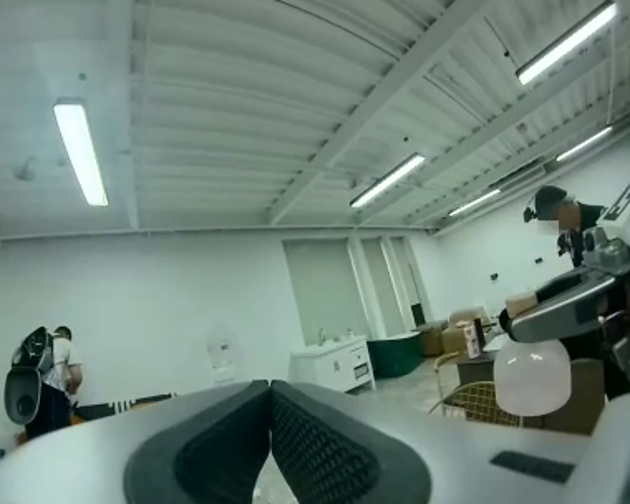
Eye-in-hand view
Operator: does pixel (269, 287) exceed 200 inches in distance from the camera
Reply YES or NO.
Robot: NO
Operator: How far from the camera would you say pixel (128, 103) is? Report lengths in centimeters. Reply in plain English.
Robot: Measured from the camera, pixel (128, 103) is 125.1 centimeters away.
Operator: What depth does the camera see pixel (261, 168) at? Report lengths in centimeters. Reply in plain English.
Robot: In camera coordinates, pixel (261, 168) has a depth of 270.7 centimeters.
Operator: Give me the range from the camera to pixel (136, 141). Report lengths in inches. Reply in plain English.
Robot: Pixel (136, 141) lies at roughly 67.6 inches from the camera.
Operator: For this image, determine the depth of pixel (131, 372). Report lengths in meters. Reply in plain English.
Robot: Measured from the camera, pixel (131, 372) is 2.248 meters away.
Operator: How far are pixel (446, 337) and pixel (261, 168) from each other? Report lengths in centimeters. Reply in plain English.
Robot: From pixel (446, 337) to pixel (261, 168) it is 391.8 centimeters.
